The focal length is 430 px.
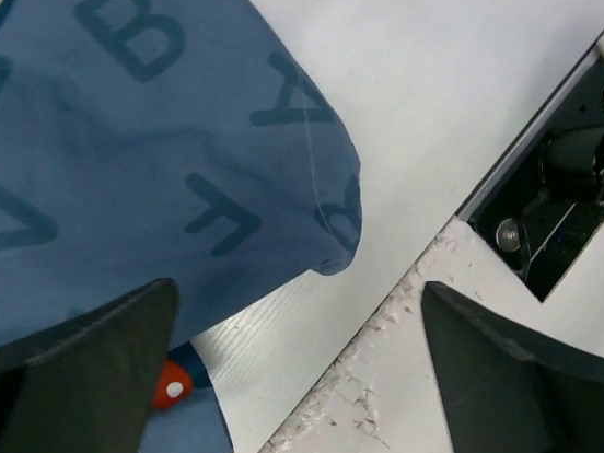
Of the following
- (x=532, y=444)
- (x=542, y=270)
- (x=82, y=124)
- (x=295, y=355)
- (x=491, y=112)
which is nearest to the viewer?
(x=532, y=444)

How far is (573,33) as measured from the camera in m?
0.368

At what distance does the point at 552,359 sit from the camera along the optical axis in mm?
76

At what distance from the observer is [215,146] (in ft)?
0.970

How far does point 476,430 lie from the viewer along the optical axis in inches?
3.91

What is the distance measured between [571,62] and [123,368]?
0.425 m

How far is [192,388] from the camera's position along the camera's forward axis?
250mm

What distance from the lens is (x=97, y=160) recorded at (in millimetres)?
278

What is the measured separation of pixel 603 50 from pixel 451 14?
15.6 centimetres

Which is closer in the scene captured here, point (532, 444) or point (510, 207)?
point (532, 444)

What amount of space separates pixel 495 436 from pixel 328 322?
0.803 feet

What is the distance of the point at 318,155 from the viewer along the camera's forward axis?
0.303 metres

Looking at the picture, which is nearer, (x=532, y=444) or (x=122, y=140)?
(x=532, y=444)

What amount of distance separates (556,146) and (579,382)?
34.4cm

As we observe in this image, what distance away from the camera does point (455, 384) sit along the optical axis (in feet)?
0.373

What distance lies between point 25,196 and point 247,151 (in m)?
0.141

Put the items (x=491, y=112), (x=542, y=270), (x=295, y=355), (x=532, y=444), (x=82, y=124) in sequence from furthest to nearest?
(x=542, y=270), (x=491, y=112), (x=295, y=355), (x=82, y=124), (x=532, y=444)

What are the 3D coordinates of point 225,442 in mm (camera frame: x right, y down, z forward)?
(-45, 127, 248)

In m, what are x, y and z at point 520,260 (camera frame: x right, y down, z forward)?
(0.192, 0.030, 0.367)

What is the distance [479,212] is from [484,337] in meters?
0.281

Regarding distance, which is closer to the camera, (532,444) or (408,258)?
(532,444)

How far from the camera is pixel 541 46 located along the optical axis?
36.0cm

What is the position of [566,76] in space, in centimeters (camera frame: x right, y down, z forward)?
(23.3, -13.3, 37.0)
